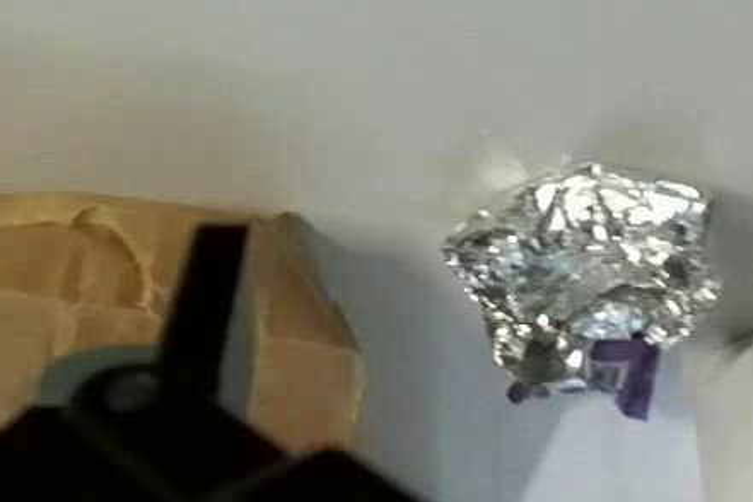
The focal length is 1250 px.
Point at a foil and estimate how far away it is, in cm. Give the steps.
Location: (581, 267)
Opposite edges: (450, 266), (712, 304)
Apparent size = √((712 - 450)² + (304 - 266)²) = 265 px
Actual size ≈ 10.3 cm
Distance from the camera = focal length · actual size / apparent size = 1250 · 10.3 / 265 = 48.6 cm
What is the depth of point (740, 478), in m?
0.479
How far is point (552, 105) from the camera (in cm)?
47.3
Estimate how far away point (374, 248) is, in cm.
51.9
